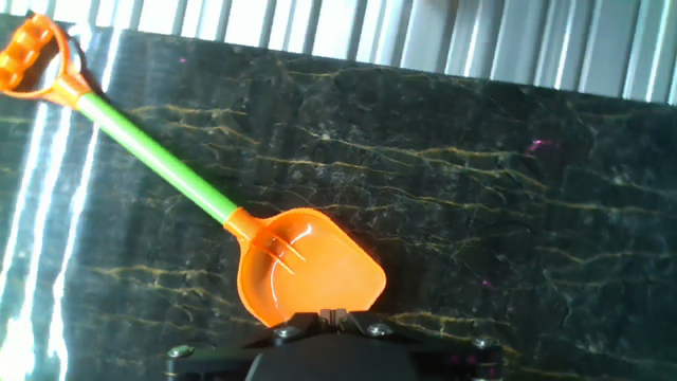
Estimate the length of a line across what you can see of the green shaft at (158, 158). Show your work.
Physical span ≈ 16.9 cm
Edges: (80, 97), (230, 215)
Apparent span = √((230 − 80)² + (215 − 97)²) = 191 px
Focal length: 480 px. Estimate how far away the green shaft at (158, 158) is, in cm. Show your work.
Distance = focal length × physical span / apparent span = 480 × 16.9 / 191 = 42.5 cm
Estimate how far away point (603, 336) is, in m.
0.42
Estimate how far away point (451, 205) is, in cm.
42.3
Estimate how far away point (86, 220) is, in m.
0.44
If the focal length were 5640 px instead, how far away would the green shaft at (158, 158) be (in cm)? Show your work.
Distance = focal length × physical span / apparent span = 5640 × 16.9 / 191 = 499.0 cm
